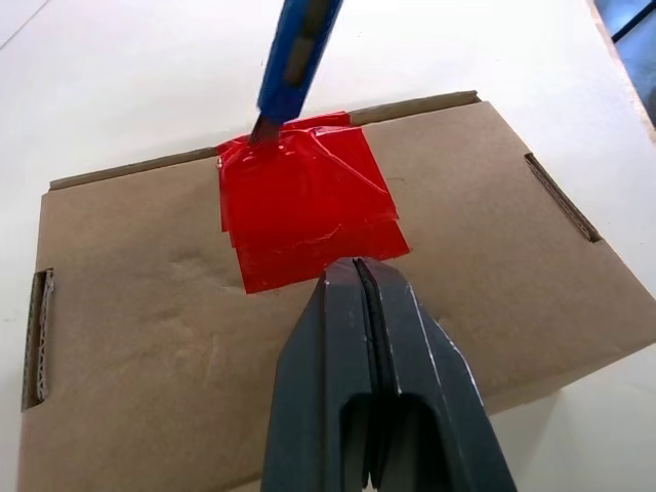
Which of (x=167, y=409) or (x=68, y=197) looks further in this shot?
(x=68, y=197)

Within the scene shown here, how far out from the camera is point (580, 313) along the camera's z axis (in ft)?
0.320

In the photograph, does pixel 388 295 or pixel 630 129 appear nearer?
pixel 388 295

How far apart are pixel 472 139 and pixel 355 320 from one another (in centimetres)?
9.3

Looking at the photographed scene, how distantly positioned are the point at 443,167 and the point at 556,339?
5.9 centimetres

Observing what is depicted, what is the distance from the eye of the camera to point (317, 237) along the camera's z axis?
112 millimetres

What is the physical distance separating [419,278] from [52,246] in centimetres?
10.3

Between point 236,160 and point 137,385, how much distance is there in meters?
0.071

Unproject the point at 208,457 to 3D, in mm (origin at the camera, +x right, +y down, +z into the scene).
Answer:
(-24, 43, 82)

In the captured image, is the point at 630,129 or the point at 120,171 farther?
the point at 630,129

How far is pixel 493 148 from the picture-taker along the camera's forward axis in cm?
13.1

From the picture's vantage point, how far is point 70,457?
0.270 feet

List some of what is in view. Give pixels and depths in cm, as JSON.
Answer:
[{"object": "red tape", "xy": [309, 200], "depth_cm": 11.8}]

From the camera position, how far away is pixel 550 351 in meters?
0.093

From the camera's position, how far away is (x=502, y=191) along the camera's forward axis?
0.120 meters

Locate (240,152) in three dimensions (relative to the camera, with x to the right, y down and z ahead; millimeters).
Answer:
(-28, -30, 129)

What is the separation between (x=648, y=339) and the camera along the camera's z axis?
0.093 metres

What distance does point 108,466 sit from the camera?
81 mm
